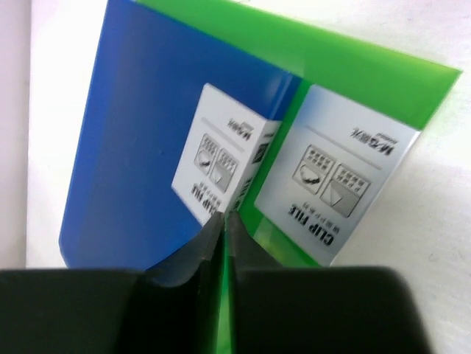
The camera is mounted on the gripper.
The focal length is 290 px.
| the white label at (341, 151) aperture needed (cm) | 5.1 |
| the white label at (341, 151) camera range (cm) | 13.6 |
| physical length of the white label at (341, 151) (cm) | 7.3 |
